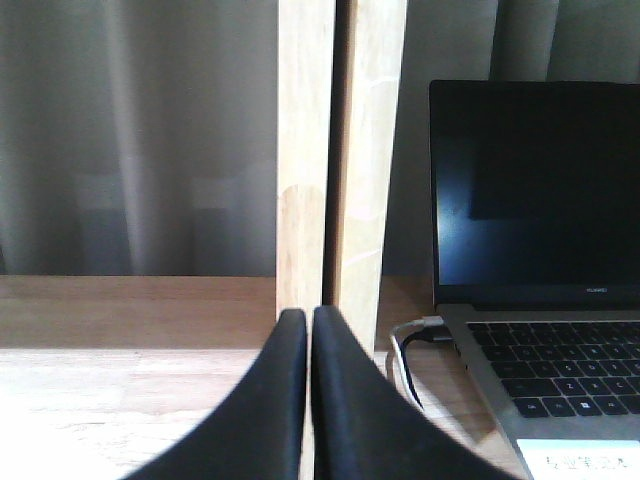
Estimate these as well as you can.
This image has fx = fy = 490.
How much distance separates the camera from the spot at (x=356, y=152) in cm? 19.9 cm
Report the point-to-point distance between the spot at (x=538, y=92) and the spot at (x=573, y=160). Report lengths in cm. 7.0 cm
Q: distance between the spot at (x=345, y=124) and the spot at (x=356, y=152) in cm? 1.2 cm
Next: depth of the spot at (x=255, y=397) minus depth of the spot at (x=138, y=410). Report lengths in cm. -28.1 cm
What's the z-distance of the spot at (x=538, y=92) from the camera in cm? 45.4 cm
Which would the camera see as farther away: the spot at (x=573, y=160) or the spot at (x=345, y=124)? the spot at (x=573, y=160)
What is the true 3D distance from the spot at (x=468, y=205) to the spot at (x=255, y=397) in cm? 41.0 cm
